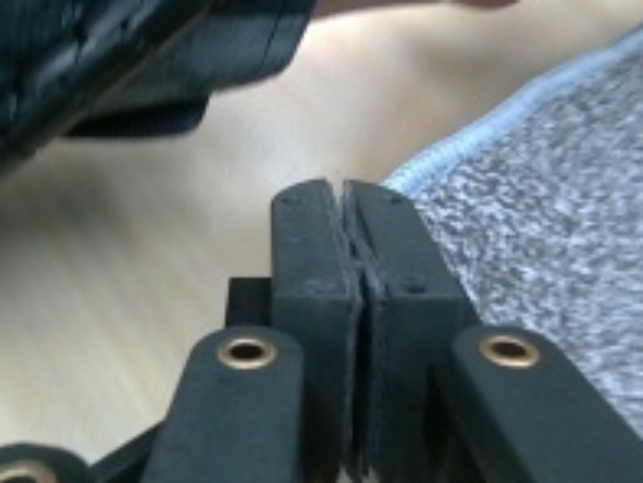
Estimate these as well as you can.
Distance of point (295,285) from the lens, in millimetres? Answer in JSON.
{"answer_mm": 80}

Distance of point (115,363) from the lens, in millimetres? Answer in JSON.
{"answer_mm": 144}

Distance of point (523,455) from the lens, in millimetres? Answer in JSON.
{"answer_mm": 60}

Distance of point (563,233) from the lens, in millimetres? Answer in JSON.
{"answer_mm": 178}

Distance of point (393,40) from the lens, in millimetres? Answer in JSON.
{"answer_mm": 215}

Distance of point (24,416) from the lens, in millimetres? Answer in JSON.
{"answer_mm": 136}

